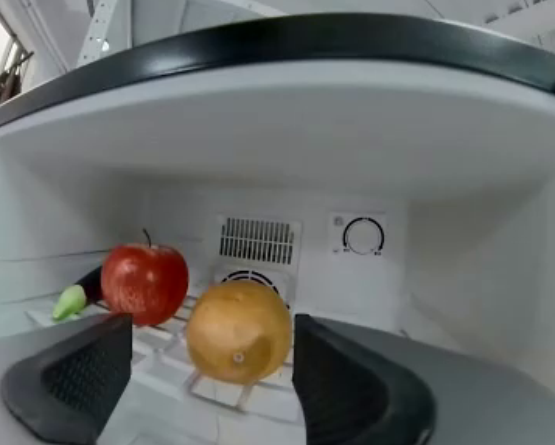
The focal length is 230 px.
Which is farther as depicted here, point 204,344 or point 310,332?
point 204,344

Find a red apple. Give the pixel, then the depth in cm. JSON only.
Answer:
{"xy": [146, 282], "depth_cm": 16.0}

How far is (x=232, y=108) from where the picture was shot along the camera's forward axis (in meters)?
0.085

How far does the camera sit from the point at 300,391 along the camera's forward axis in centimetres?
8.7

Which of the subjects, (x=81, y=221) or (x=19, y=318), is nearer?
(x=19, y=318)

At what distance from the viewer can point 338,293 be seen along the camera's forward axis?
27.1cm

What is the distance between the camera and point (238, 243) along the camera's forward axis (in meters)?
0.284

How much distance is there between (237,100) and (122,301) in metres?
0.169

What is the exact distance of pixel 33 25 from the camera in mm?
2044

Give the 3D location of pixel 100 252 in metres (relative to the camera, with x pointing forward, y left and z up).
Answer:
(0.229, 0.209, -0.042)

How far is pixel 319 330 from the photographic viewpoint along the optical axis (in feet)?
0.274

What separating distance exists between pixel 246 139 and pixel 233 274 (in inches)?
7.93

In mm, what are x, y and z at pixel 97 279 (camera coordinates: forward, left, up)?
(192, 179, -64)

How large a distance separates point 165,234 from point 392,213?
11.03 inches

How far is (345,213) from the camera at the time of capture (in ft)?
0.883

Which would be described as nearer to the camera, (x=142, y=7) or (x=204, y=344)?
(x=204, y=344)

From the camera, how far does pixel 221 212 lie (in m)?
0.285

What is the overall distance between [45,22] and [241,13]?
5685 millimetres
